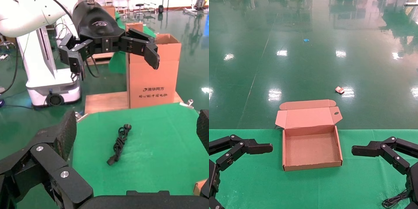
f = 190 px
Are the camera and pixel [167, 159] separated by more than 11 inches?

Yes

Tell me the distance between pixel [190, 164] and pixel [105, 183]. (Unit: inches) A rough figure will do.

12 inches

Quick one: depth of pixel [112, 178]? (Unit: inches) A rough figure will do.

24 inches

